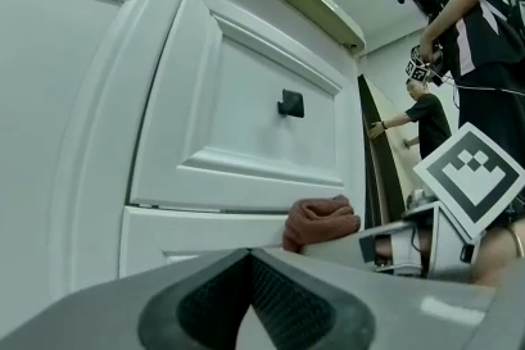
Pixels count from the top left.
[request] From this photo, how wide is the cloth?
Options: 28 mm | 59 mm | 20 mm | 41 mm
[reply] 41 mm
[request] So how far away from us is the cloth in this picture?
Options: 113 mm | 159 mm | 223 mm | 313 mm
[reply] 159 mm
